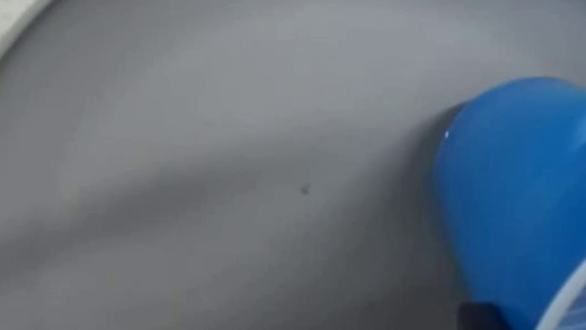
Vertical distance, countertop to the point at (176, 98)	0 centimetres
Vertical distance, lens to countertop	26 centimetres
